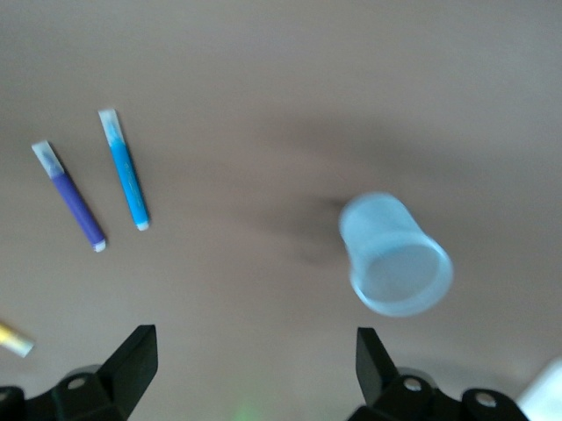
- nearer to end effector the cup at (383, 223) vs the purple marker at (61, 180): the cup
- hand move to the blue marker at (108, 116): 16.1 cm to the left, 13.4 cm up, 18.9 cm forward
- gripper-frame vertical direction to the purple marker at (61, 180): up
